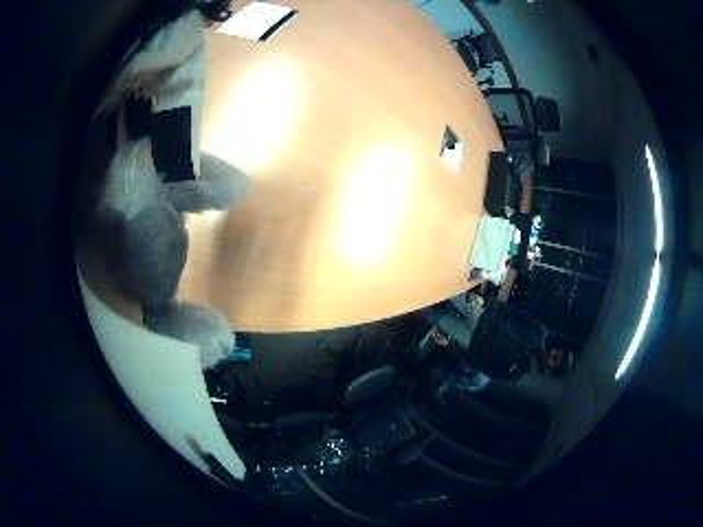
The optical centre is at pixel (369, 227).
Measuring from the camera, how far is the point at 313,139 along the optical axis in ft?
1.01

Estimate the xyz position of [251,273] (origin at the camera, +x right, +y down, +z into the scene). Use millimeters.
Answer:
(-239, 102, 279)

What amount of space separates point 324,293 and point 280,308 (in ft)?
0.37

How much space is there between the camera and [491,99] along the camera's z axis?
1.69 metres

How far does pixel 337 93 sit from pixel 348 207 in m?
0.27

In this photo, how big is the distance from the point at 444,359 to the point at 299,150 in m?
2.25

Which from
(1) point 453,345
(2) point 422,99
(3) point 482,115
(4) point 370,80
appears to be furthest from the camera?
(1) point 453,345

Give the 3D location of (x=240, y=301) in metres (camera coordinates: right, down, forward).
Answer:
(-0.274, 0.167, 0.269)

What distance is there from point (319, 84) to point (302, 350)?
177.7 cm

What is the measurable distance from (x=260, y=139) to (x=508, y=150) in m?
2.32

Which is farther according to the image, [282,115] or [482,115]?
[482,115]

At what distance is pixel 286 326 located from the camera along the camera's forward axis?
1.100 feet

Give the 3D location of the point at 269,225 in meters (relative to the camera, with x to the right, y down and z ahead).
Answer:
(-0.196, 0.003, 0.290)

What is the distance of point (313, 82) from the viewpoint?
0.28 m

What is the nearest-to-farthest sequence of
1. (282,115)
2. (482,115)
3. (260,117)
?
(260,117), (282,115), (482,115)

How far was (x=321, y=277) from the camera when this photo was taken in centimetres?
37.5

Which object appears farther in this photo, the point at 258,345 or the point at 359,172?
the point at 258,345

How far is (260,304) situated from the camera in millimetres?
295

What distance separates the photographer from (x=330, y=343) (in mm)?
1338

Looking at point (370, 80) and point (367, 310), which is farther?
point (367, 310)

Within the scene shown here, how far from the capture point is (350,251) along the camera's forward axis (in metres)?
0.41

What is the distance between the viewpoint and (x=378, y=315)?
518 millimetres

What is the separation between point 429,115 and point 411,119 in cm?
11.1
